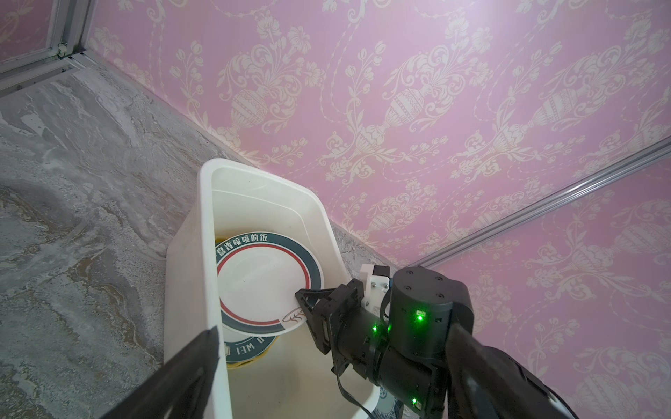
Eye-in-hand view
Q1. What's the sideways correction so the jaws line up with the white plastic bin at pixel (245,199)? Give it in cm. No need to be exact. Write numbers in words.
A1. left: fourteen centimetres

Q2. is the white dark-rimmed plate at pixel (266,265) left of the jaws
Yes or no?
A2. yes

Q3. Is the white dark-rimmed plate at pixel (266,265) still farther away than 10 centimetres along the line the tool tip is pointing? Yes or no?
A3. yes

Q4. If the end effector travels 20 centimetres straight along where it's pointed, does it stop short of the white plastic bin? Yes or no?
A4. yes

